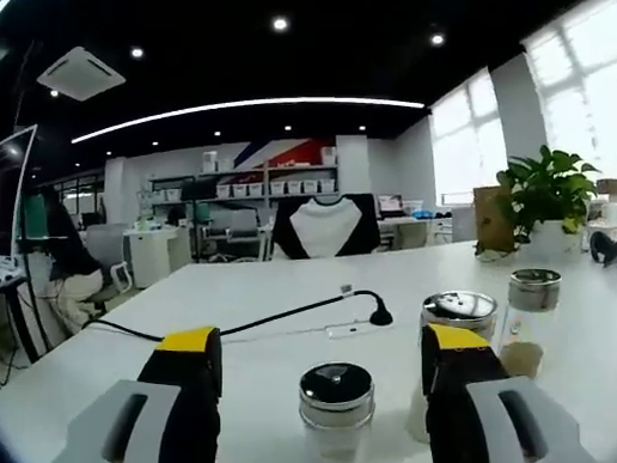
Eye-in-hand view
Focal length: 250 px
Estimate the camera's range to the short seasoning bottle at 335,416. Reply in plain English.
Estimated at 0.4 feet.

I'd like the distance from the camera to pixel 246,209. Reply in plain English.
The camera is 15.0 feet from pixel 246,209.

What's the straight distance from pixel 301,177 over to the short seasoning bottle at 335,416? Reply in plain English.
Approximately 16.5 feet.

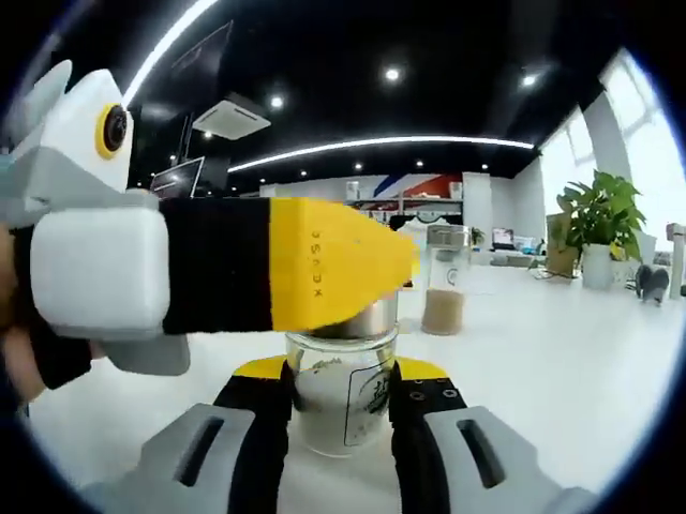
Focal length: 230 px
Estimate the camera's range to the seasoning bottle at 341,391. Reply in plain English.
Estimated at 0.2 feet.

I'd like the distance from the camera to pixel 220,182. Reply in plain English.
The camera is 5.6 feet from pixel 220,182.

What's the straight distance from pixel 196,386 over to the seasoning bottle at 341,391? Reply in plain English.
Approximately 0.4 feet.

